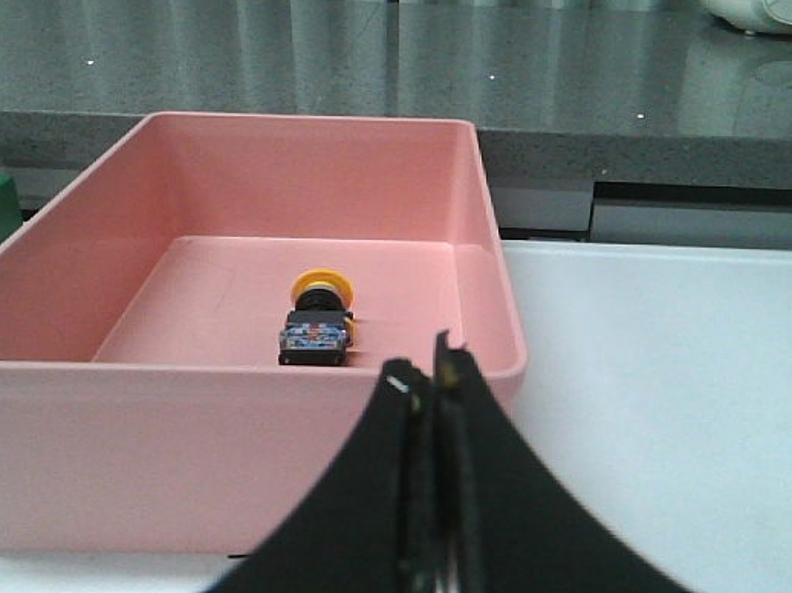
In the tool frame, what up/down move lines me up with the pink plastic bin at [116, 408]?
Down by 9.8 centimetres
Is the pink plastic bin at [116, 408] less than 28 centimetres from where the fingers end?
Yep
